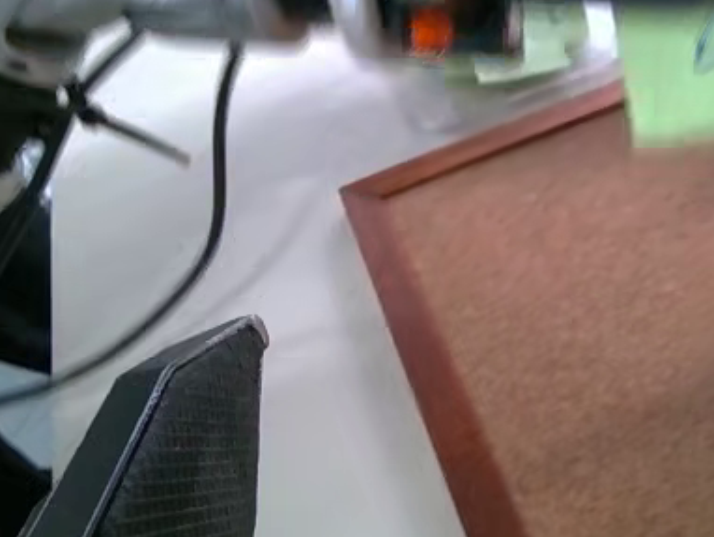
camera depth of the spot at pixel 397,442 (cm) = 26.1
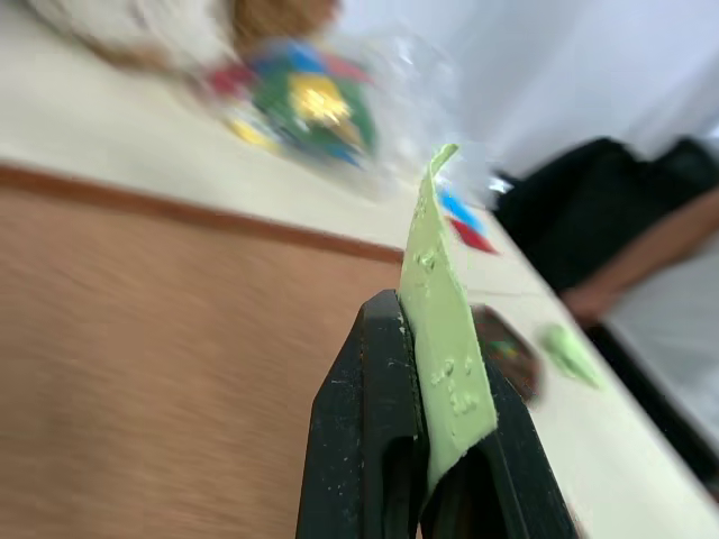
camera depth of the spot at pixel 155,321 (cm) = 19.4
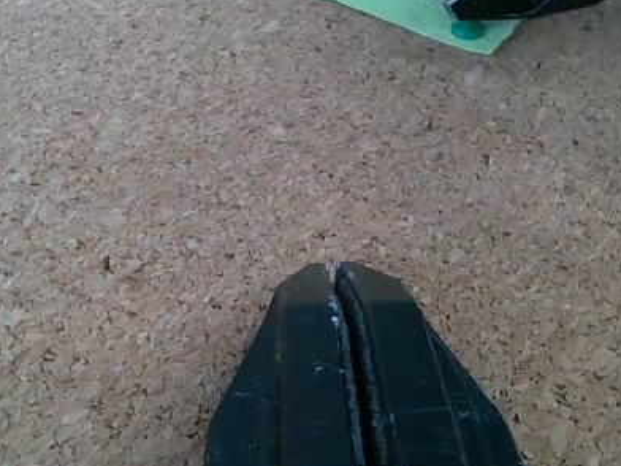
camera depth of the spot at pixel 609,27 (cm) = 15.3
